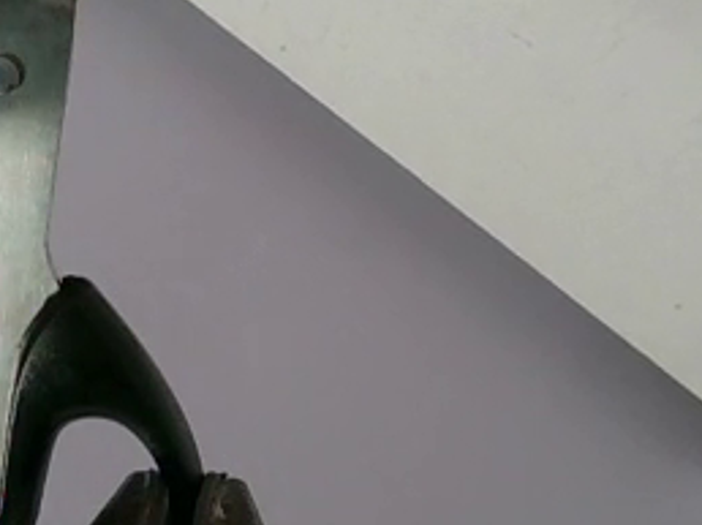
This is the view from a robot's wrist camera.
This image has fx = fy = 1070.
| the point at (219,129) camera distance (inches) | 19.0 |
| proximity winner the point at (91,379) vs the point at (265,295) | point at (91,379) |
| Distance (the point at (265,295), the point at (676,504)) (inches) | 8.5 |
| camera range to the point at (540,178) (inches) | 15.7 |
